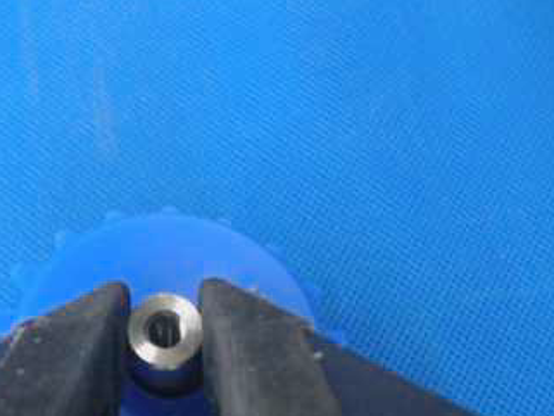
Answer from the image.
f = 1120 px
Q1. From the point at 541,119, how far is the point at 97,4 (centimetres)?
A1. About 9.9 centimetres

Q2. Give the depth of the point at 249,220 relative to the camera. Answer in centimetres.
A2. About 22.7 centimetres

Q3. what depth is the point at 252,232 at
Answer in centimetres.
A3. About 22.6 centimetres

Q4. Quick one: depth of the point at 97,4 (centimetres)?
A4. About 24.4 centimetres

Q5. Roughly how far is the point at 187,2 from the point at 249,220 in the actual scene (centimetres)?
A5. About 5.4 centimetres

